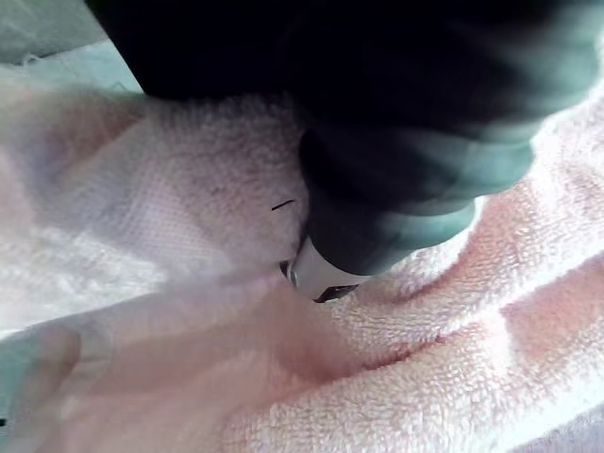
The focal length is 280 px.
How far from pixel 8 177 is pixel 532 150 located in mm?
168

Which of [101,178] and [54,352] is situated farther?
[54,352]

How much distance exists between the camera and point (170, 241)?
0.337ft

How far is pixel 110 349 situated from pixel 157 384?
0.117 ft

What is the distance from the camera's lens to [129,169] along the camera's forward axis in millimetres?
96

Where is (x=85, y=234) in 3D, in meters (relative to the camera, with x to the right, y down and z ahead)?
(-0.082, 0.000, 0.105)

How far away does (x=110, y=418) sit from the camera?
0.451 ft

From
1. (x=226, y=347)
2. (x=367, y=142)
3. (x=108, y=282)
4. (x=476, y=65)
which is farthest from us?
(x=226, y=347)

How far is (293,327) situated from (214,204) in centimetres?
6.4

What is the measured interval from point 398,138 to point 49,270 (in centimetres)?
13.6

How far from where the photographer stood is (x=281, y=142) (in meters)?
0.094

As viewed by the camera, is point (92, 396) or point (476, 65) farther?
point (92, 396)

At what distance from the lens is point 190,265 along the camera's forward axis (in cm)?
11.1

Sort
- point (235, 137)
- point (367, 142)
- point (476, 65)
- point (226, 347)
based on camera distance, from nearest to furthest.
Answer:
point (476, 65), point (367, 142), point (235, 137), point (226, 347)

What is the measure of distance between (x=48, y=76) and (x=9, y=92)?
0.313 ft

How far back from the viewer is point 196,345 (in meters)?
0.141

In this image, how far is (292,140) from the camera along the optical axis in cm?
9.6

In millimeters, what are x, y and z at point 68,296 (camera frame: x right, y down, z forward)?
(-101, 26, 119)

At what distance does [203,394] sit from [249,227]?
0.274ft

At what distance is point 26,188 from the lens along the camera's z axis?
102 mm

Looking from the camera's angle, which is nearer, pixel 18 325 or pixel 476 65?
pixel 476 65

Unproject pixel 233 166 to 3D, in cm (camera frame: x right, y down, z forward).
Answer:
(-2.5, -2.3, 9.4)

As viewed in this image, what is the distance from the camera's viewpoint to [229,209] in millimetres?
98
